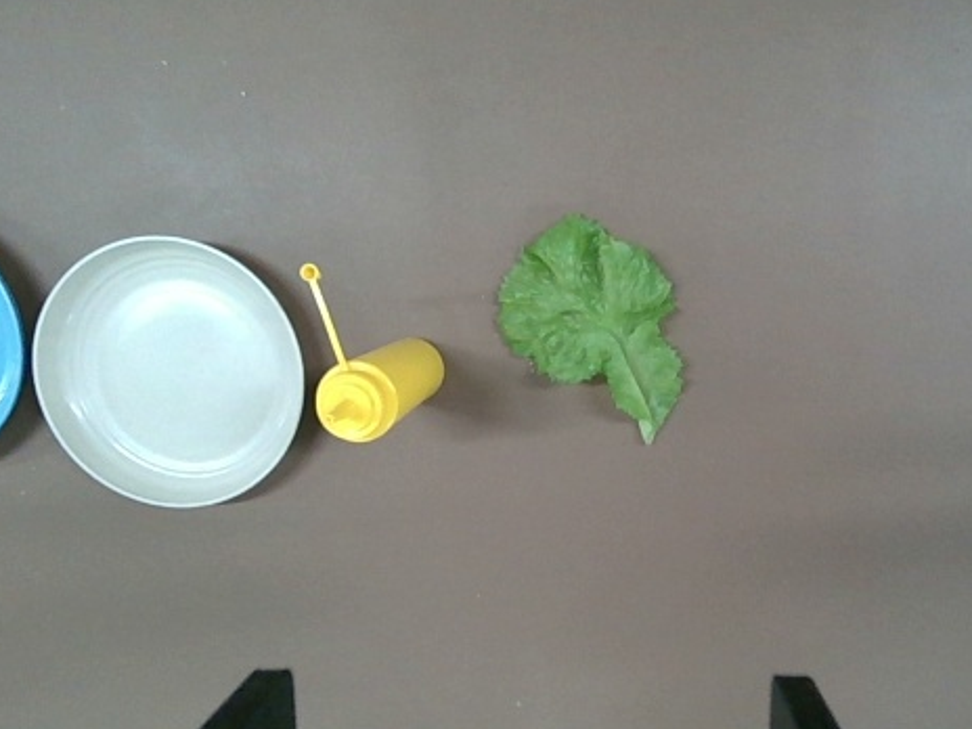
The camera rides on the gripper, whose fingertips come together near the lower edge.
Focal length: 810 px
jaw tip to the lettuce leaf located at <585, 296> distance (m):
0.431
